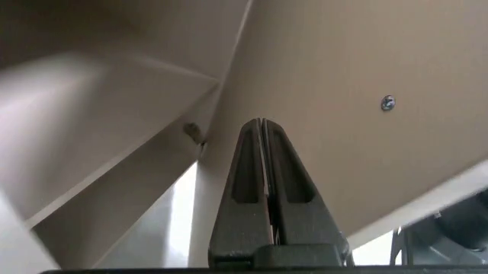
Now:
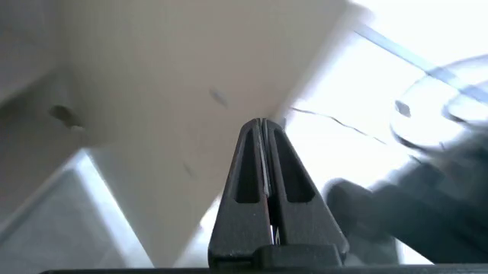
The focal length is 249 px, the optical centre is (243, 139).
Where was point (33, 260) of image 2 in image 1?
[140, 261]
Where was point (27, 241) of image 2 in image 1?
[136, 241]
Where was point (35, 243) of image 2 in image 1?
[143, 245]
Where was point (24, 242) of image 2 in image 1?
[135, 242]
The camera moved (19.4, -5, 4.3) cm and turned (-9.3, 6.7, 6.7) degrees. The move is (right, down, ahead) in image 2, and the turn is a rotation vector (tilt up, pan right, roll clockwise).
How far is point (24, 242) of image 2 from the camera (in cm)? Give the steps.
Same point in image 1: (135, 242)
Lens distortion: small
With the camera's turn undone = (135, 242) rotated by (9.3, -6.7, -6.7) degrees = (117, 215)
Shift in x = 117 - 24 = 93 px
Pixels from centre = 117 - 243 = -126 px
Depth = (focal length * move right - pixels from centre * move ahead) / shift = (249 * 19.4 - (-126) * 4.3) / 93 = (4830.6 - (-541.8)) / 93 = 5372.4 / 93 = 57.8 cm
